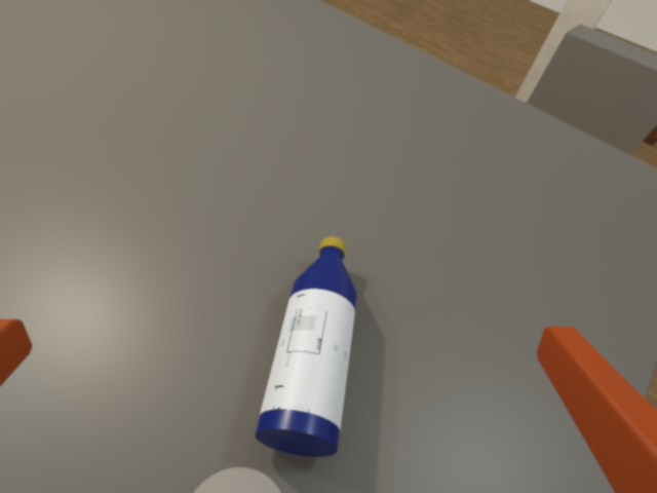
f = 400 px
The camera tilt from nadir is 41 degrees.
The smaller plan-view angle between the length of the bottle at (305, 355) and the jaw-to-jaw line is 82 degrees.
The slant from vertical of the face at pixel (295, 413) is 80 degrees.
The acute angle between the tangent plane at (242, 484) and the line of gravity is 90 degrees.
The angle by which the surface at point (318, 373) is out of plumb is 79 degrees.
